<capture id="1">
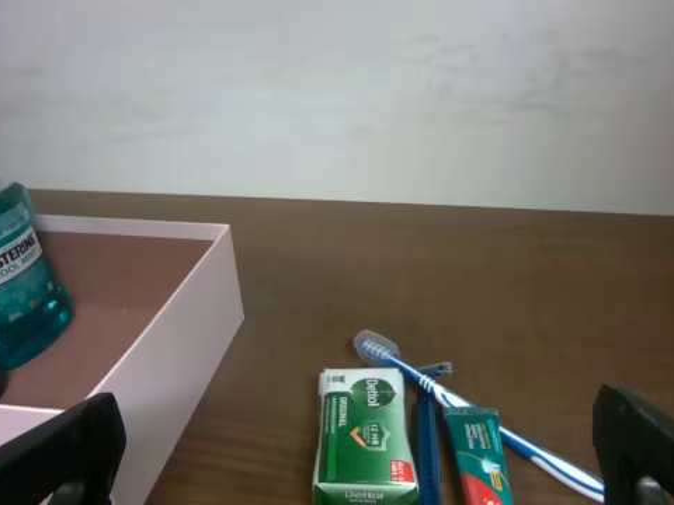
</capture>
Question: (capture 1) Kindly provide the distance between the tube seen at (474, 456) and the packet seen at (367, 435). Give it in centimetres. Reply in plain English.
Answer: approx 6.2 cm

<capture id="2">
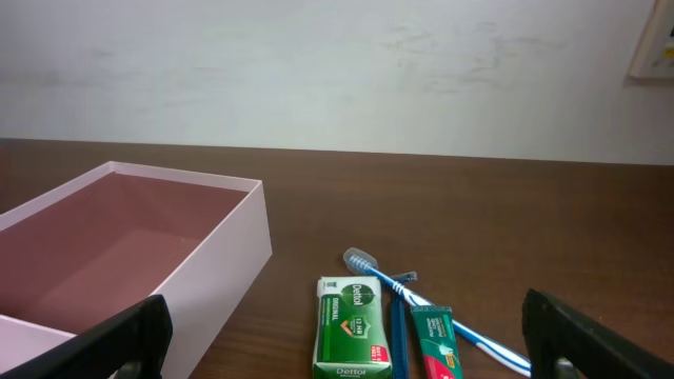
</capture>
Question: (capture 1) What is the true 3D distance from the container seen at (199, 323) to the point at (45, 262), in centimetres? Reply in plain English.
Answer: Estimated: 15.6 cm.

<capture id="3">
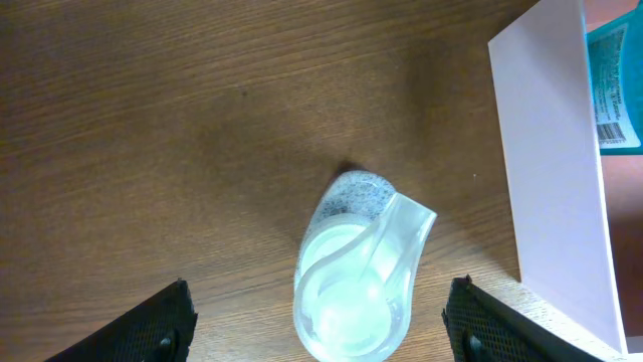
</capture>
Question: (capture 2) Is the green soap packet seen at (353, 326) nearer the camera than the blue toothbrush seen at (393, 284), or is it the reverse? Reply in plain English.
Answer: Looks like the green soap packet.

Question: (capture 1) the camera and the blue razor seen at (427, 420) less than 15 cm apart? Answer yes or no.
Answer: no

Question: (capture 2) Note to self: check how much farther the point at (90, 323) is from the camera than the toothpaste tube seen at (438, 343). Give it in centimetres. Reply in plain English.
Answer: The point at (90, 323) is 4.4 cm farther back.

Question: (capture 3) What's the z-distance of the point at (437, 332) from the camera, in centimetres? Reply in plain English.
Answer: 26.1 cm.

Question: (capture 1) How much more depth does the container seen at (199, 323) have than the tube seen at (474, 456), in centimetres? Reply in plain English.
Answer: Looks like 6.0 cm.

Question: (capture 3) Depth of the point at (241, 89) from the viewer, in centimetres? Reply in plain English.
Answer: I'd estimate 26.3 cm.

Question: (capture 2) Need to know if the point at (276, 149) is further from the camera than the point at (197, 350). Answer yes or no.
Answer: yes

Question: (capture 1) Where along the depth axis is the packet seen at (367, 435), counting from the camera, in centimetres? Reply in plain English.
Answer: It's about 25.6 cm away.

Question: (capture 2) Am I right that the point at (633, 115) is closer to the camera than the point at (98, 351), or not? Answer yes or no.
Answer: no

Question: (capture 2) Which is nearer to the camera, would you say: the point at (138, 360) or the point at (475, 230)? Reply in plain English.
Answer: the point at (138, 360)

